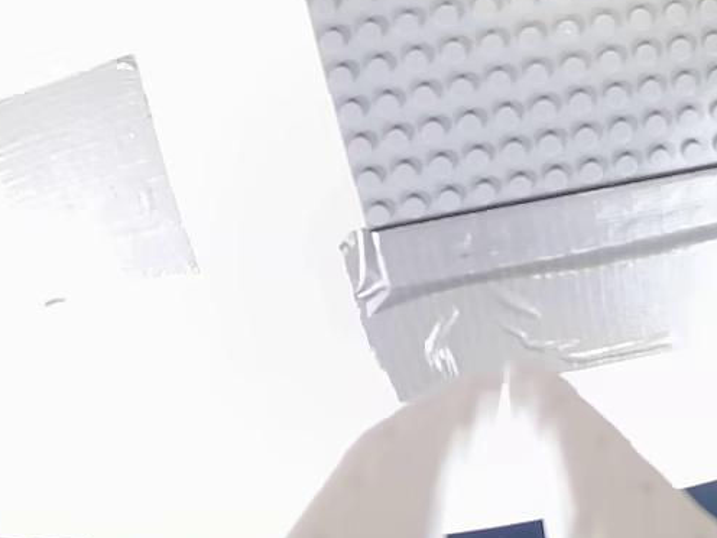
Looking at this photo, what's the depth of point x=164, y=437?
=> 9.0 in.
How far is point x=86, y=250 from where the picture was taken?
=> 8.0 in.
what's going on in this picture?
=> a blurry pair of gripper fingers reaches over a white surface where a grey studded plate is edged with silver tape, with another patch of tape off to the left.
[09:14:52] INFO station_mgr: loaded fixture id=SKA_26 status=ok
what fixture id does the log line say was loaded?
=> the loaded fixture id is SKA_26.
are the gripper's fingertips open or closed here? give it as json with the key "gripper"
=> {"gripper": "closed"}
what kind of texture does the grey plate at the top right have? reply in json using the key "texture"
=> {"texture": "rows of raised round studs"}
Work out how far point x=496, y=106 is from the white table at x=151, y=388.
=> 5.0 in.
